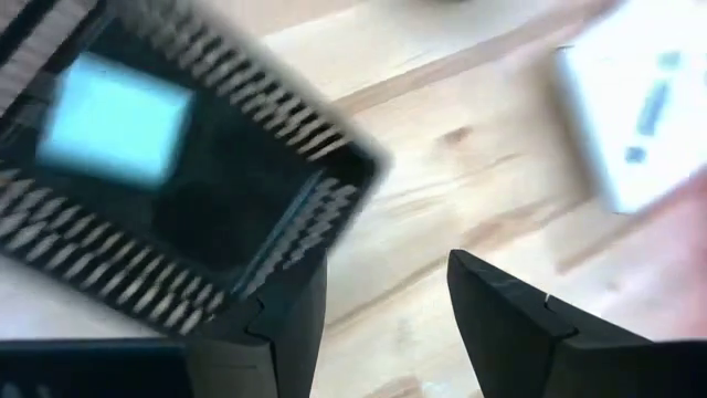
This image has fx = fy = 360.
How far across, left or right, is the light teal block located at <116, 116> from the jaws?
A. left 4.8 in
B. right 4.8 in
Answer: A
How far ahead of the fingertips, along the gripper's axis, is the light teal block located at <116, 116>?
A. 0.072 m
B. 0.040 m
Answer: A
